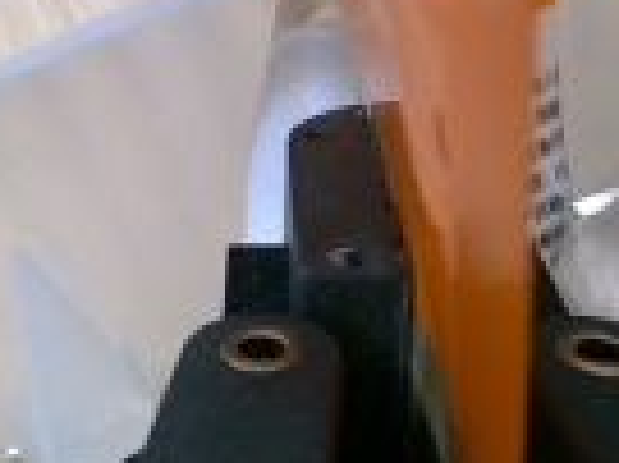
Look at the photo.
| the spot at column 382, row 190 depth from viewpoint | 9 centimetres |
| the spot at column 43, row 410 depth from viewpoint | 22 centimetres |
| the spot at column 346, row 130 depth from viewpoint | 11 centimetres |
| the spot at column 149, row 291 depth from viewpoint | 21 centimetres |
